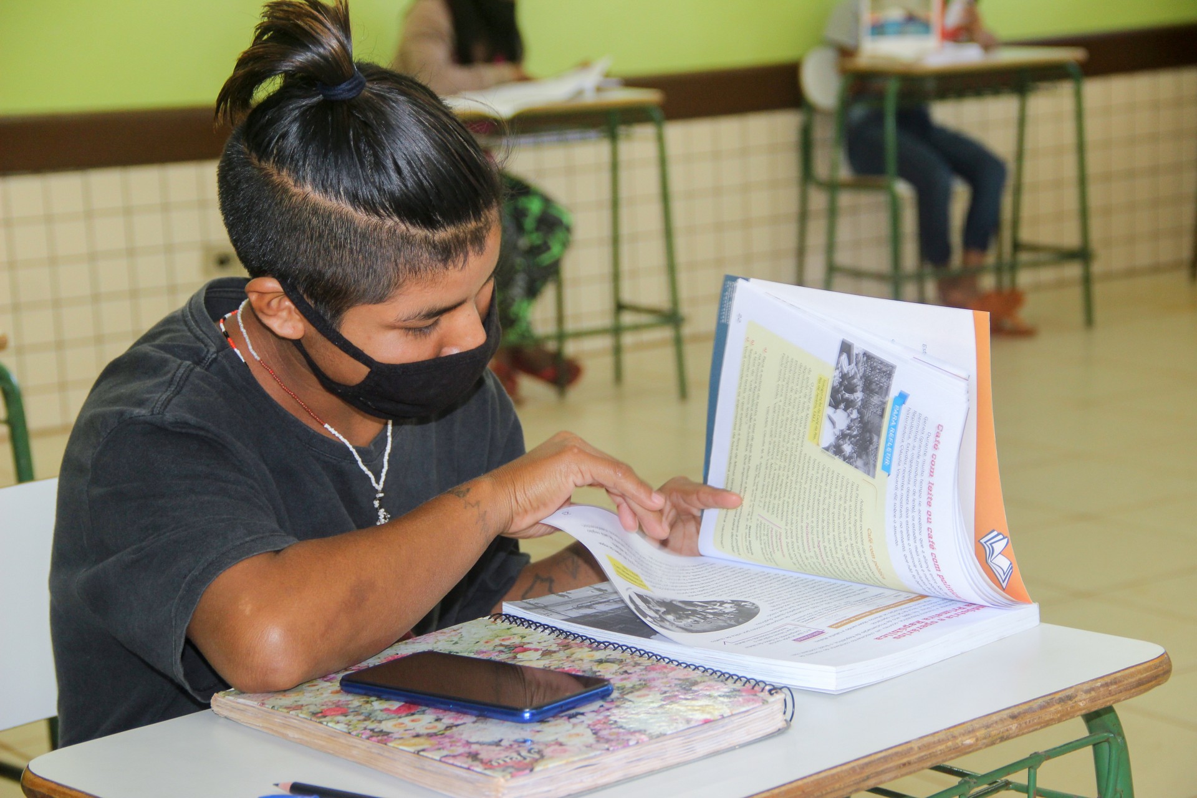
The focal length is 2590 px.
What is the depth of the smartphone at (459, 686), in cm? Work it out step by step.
Edge pixels: (341, 680), (612, 691)
Actual size across the view: about 19.7 cm
Size in the image = sqrt((612 - 341)^2 + (691 - 680)^2) = 271 px
Depth = focal length * actual size / size in the image = 2590 * 19.7 / 271 = 188.3 cm
